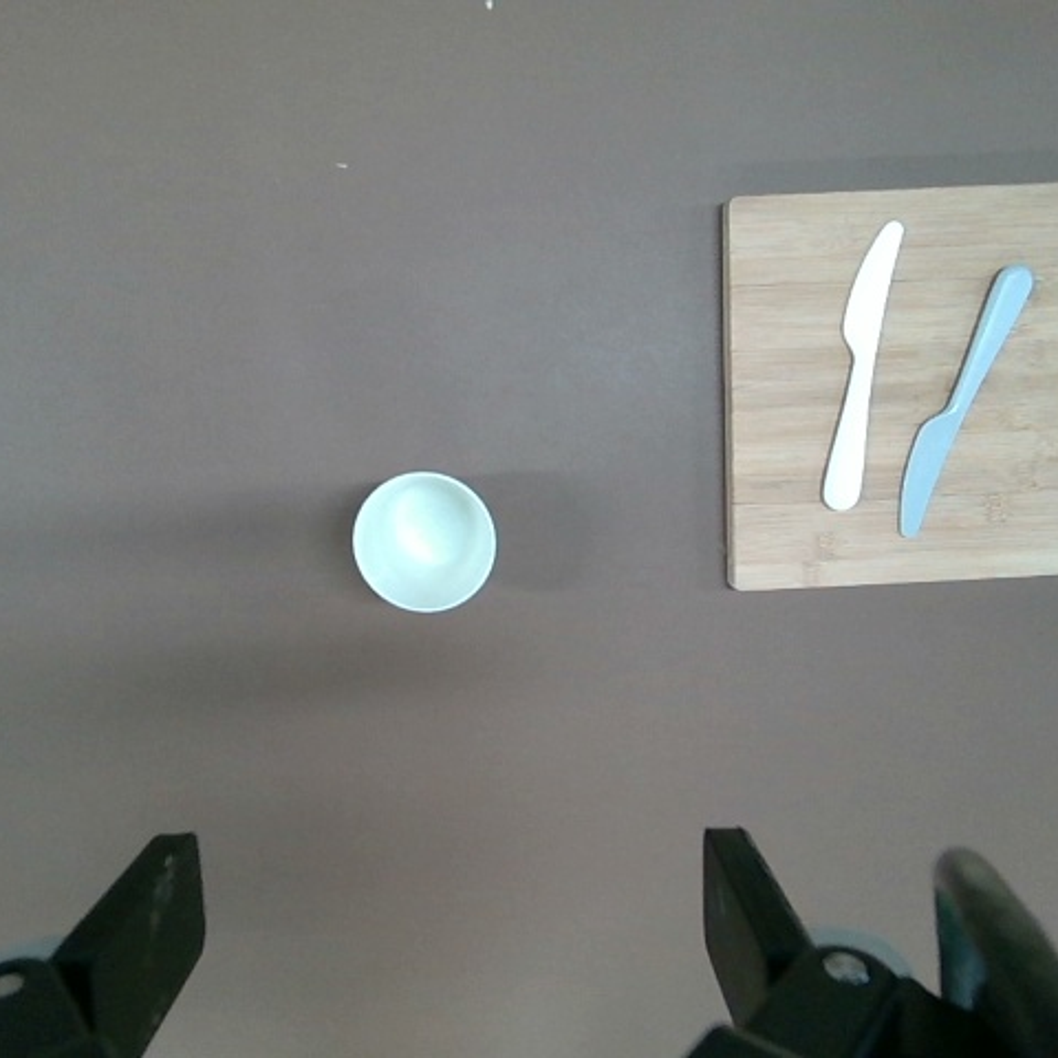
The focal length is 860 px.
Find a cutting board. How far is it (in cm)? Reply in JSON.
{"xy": [1039, 497], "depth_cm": 53.1}
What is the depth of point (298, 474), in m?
0.533
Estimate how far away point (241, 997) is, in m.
0.578
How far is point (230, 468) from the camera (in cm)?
53.1
